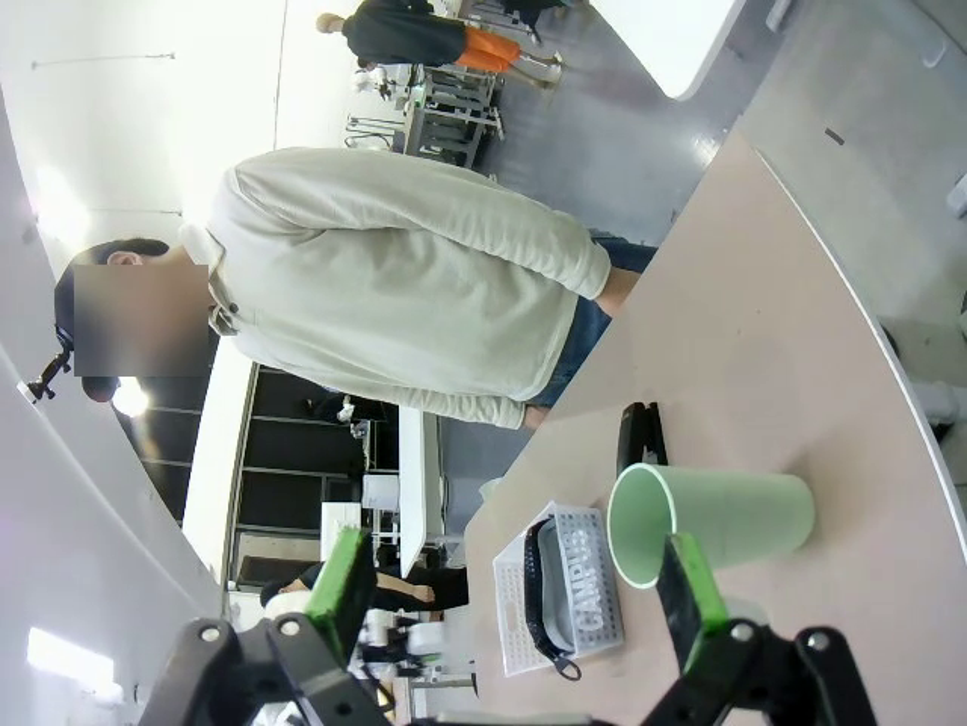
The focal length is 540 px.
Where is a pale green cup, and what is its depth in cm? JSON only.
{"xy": [710, 522], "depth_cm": 33.1}
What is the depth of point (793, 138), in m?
1.35
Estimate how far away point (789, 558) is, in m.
0.40
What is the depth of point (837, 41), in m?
1.11
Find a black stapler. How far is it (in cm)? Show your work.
Pixel: (642, 439)
Opposite edges: (618, 440), (662, 433)
Apparent size = sqrt((662 - 618)^2 + (440 - 433)^2) = 45 px
Real size ≈ 5.1 cm
Depth = focal length * real size / apparent size = 540 * 5.1 / 45 = 61.2 cm
